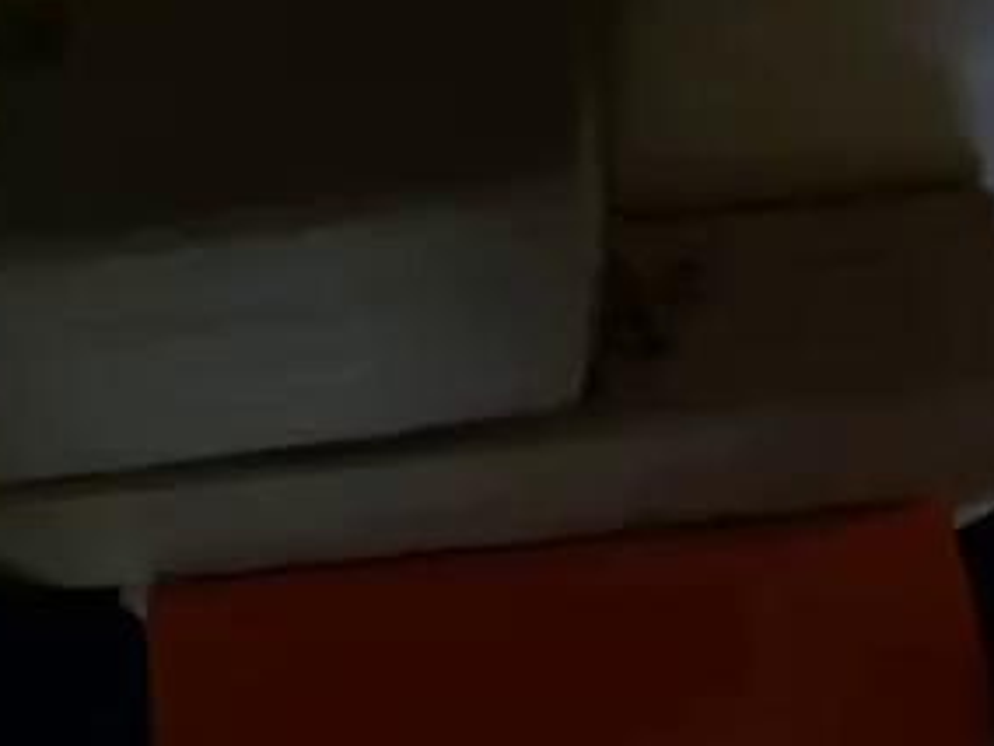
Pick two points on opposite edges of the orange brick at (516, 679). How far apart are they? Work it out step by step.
Actual size ≈ 6.5 cm
Opposite edges: (152, 717), (974, 632)
Size in the image = √((974 − 152)² + (717 − 632)²) = 826 px
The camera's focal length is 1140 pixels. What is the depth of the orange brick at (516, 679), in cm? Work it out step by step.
Distance = focal length × actual size ÷ size in the image = 1140 × 6.5 ÷ 826 = 9.0 cm
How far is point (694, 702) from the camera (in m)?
0.088
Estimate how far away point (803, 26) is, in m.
0.054
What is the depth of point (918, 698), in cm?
8.7
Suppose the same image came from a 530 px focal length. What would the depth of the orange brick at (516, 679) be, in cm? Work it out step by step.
Distance = focal length × actual size ÷ size in the image = 530 × 6.5 ÷ 826 = 4.2 cm
